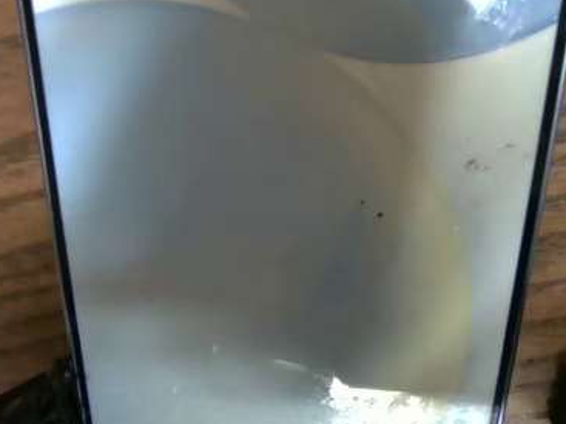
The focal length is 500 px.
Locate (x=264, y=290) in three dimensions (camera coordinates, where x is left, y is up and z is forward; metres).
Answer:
(0.003, -0.013, 0.083)

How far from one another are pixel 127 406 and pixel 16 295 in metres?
0.03

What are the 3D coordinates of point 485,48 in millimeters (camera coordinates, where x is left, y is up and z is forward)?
(-29, 23, 69)

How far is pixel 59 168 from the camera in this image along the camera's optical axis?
0.08 m

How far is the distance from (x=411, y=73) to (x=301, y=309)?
0.04 metres

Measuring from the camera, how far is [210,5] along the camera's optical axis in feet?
0.23

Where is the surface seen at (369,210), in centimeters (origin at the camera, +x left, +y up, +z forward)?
(-1.4, 0.0, 7.7)

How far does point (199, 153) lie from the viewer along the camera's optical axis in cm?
7.7

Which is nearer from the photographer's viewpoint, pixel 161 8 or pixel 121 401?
pixel 161 8

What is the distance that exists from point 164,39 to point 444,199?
0.05 m

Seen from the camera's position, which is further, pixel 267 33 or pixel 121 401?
pixel 121 401

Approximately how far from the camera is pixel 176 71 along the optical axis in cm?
7.4

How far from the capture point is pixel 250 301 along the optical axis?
8.4 centimetres

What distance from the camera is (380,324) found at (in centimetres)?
8.3

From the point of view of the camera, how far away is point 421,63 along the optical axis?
7.0 centimetres

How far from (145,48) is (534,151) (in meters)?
0.06

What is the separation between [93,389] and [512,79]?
87 millimetres

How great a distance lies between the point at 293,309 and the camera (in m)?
0.08

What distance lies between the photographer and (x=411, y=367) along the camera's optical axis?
3.35 inches
